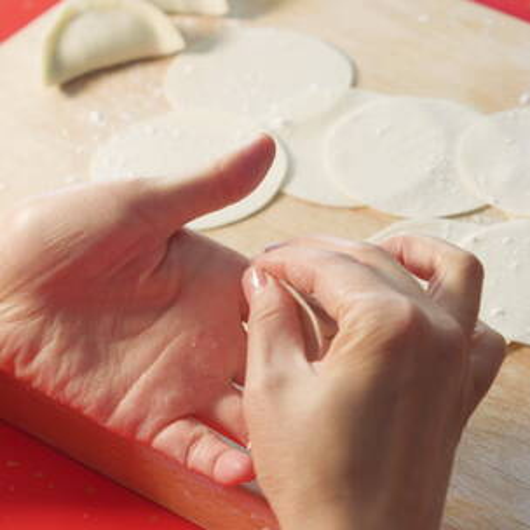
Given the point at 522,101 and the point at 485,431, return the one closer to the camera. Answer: the point at 485,431
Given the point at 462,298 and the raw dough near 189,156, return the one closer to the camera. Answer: the point at 462,298
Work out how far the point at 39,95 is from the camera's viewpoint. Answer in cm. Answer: about 89.9 centimeters
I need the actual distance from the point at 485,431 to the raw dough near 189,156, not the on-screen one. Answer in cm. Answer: about 21.0 centimeters
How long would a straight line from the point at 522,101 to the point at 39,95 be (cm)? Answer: about 23.8 centimeters
